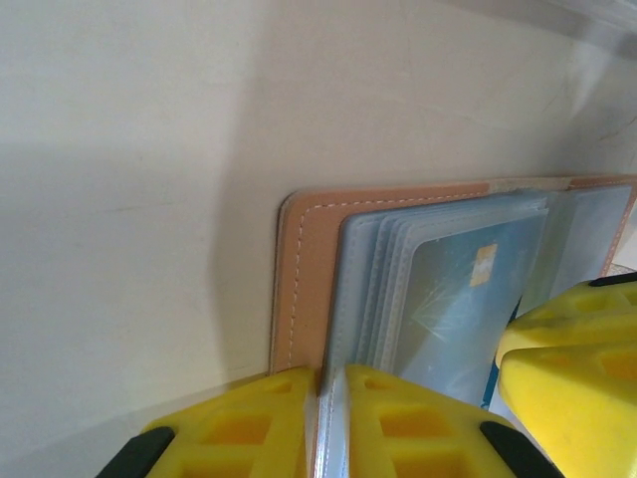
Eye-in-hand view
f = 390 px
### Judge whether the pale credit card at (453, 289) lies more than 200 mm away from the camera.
No

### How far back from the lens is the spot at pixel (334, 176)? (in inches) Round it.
3 in

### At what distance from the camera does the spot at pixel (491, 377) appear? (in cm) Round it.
13 cm

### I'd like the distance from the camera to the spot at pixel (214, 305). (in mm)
73 mm

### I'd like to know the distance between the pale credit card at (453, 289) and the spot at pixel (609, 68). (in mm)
91 mm

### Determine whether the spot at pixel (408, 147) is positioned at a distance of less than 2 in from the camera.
No

